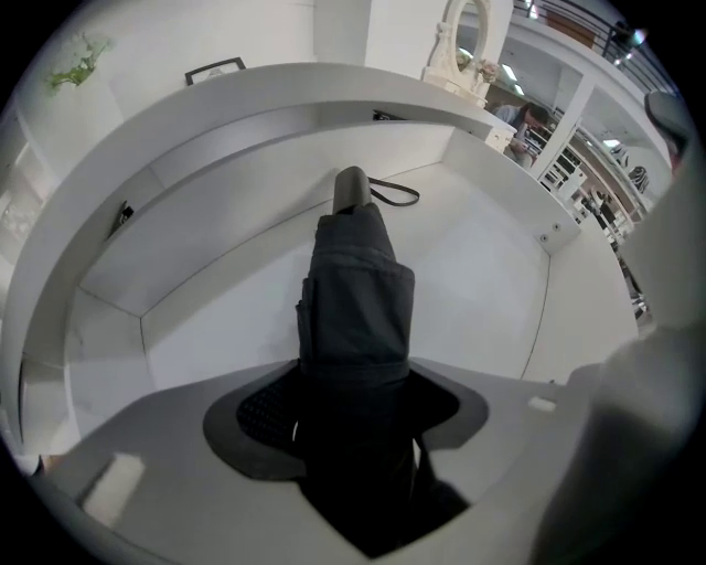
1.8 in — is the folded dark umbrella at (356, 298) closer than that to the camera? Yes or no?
no
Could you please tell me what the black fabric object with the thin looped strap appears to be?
It appears to be a folded umbrella.
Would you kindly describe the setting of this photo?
It is a bright indoor space with white furniture and white walls.
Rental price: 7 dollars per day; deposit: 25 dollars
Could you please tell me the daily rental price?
The rental price is 7 dollars per day.
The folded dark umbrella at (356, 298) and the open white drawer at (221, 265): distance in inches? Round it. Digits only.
6
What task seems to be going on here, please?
The gripper seems to be putting an umbrella into an open drawer or taking it out.
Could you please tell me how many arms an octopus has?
An octopus has eight arms.
